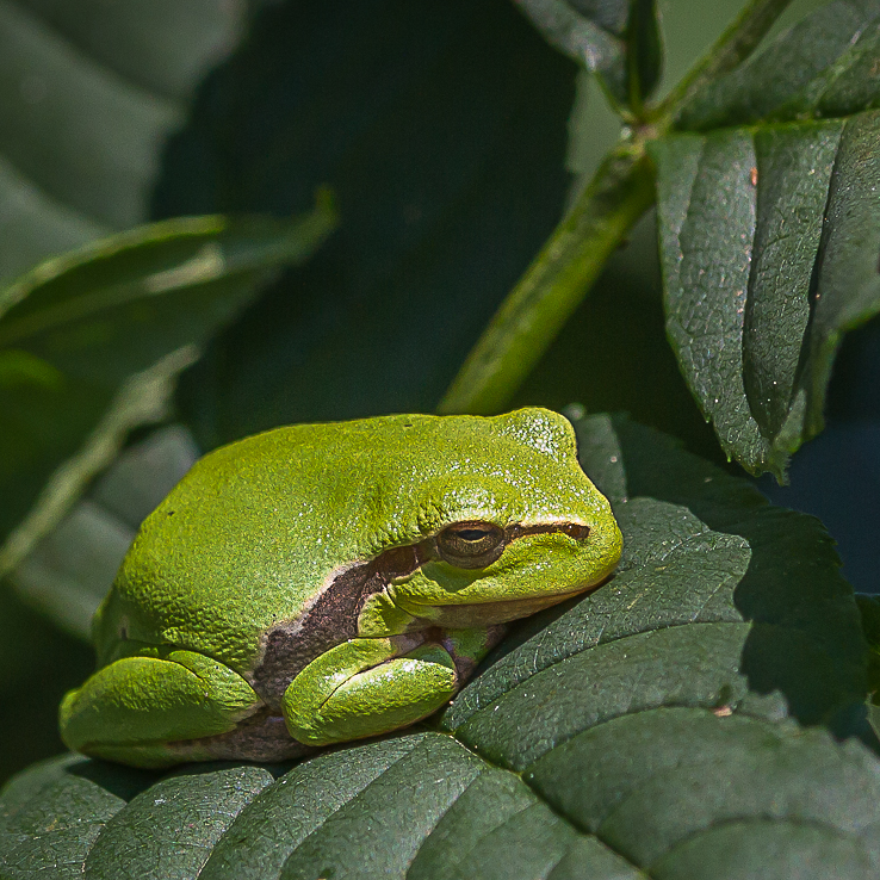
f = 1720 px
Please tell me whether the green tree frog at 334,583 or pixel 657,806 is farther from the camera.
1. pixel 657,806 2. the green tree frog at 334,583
2. the green tree frog at 334,583
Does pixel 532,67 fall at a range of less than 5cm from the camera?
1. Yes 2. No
2. No
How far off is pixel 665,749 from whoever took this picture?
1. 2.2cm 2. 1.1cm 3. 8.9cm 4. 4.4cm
3. 8.9cm
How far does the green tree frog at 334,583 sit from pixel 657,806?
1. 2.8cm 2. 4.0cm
2. 4.0cm
